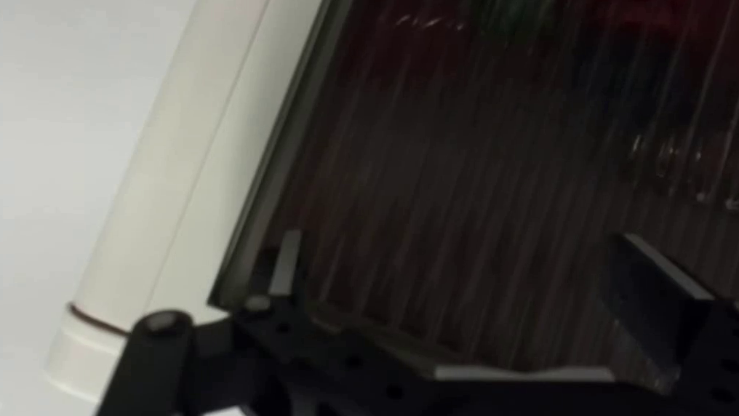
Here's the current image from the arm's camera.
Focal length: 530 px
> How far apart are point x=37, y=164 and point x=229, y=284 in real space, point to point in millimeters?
343 mm
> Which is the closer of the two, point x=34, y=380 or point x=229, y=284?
point x=229, y=284
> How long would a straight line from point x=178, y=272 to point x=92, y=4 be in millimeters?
355 mm
